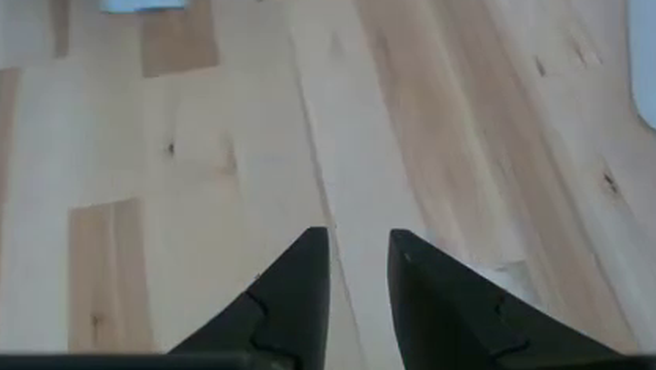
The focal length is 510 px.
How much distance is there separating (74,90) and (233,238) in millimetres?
134

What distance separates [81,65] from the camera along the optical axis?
0.298 meters

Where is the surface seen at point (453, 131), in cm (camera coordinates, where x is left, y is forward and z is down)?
(-6.8, 27.9, -2.9)

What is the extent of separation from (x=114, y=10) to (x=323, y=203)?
18.6cm

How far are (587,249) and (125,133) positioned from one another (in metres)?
0.247

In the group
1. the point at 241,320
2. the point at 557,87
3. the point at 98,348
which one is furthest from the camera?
the point at 557,87

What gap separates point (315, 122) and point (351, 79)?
0.114ft

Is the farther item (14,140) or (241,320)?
(14,140)

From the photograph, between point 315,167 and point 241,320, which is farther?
point 315,167

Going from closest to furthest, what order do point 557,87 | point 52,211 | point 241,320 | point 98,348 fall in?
point 241,320
point 98,348
point 52,211
point 557,87

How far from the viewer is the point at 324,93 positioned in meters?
0.289

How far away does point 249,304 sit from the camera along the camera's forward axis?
0.072 meters

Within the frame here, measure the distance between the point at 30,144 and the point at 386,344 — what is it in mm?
217

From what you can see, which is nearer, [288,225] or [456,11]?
[288,225]

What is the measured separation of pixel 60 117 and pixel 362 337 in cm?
20.4

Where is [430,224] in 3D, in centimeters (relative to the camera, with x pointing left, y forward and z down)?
(-5.1, 25.9, 1.9)

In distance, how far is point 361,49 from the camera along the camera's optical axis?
0.989 ft

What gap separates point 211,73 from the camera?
0.295 m

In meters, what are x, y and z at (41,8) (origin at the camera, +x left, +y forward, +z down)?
(0.183, 0.316, -0.112)

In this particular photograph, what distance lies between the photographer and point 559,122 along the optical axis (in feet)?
0.924

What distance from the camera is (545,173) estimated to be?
10.61 inches

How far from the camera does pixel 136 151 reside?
27.5cm

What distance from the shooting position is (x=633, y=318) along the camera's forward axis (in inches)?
9.46
